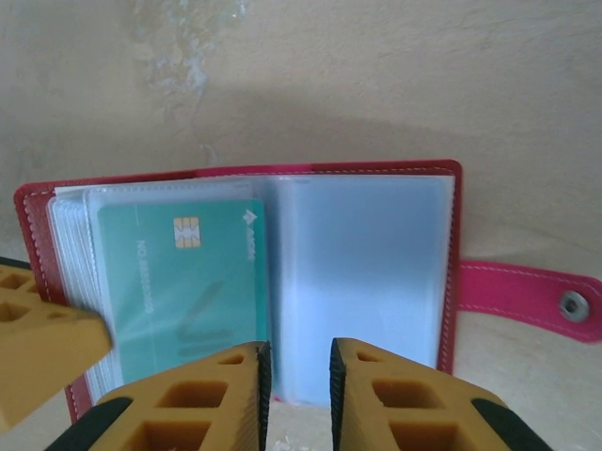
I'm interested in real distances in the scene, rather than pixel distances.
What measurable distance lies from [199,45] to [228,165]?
68 mm

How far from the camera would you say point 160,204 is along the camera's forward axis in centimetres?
11.7

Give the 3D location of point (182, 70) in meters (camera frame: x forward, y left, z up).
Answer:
(0.205, 0.065, 0.085)

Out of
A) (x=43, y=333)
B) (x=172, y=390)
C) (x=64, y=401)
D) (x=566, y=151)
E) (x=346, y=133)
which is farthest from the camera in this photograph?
(x=64, y=401)

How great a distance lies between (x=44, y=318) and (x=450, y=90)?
17.4 cm

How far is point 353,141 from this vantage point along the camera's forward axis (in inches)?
6.71

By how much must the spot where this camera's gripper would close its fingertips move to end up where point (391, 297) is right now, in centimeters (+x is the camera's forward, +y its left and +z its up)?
(3.2, -3.1, 0.9)

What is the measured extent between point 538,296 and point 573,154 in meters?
0.055

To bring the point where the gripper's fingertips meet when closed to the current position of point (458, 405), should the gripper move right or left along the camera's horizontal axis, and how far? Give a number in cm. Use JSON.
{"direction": "right", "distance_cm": 2.6}

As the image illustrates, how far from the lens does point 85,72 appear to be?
0.233 meters

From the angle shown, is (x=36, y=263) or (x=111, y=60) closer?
(x=36, y=263)

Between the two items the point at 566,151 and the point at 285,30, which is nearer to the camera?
the point at 566,151

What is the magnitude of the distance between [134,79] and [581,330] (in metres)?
0.251

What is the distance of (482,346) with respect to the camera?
6.02 inches

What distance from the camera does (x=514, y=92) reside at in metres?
0.145

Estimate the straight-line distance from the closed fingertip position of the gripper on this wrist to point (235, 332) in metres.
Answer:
0.045

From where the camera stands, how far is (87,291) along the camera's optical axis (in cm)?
12.6

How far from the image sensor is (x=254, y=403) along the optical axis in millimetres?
71

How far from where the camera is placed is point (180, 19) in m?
0.204

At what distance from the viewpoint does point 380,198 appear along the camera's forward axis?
0.384 ft

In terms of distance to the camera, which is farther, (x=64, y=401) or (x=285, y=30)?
(x=64, y=401)

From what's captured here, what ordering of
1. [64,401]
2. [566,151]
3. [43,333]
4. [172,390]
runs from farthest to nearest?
[64,401]
[566,151]
[43,333]
[172,390]

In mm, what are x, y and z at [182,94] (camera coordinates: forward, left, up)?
(205, 65, 72)

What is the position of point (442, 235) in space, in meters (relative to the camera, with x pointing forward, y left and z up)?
(0.118, -0.046, -0.004)

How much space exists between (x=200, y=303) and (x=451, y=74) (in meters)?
0.135

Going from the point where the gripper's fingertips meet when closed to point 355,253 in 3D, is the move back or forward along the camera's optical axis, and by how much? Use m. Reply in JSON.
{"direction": "forward", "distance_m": 0.029}

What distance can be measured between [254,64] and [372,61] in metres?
0.061
